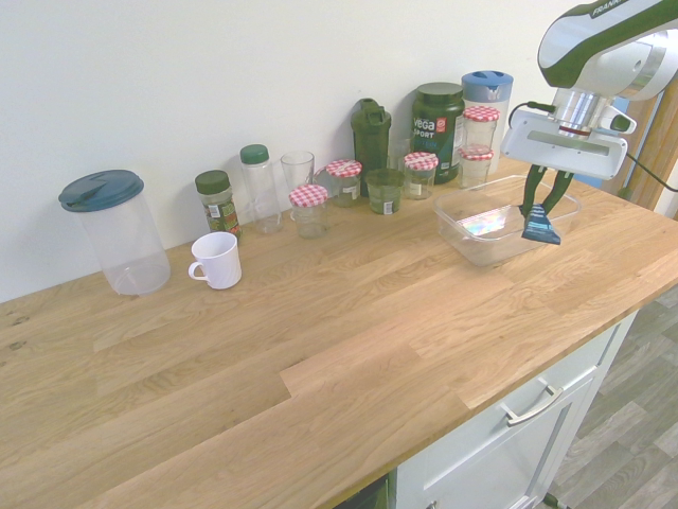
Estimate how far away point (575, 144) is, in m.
0.697
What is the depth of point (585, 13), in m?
0.511
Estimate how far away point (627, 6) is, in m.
0.451
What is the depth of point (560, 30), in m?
0.541
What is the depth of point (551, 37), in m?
0.555
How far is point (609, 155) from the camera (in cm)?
69.6
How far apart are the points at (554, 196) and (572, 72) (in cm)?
25.3
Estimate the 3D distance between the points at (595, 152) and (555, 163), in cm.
6.3
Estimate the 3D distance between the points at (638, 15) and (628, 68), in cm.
11.6
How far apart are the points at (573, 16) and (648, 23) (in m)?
0.119
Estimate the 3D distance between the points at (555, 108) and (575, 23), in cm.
17.4
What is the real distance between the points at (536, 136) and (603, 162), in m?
0.122
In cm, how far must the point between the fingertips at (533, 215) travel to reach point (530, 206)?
2.8
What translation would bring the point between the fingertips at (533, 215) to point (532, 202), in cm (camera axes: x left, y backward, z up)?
1.2, 2.2, 2.3
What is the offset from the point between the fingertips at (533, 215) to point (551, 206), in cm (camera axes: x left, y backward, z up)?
-2.2, 2.3, 1.5
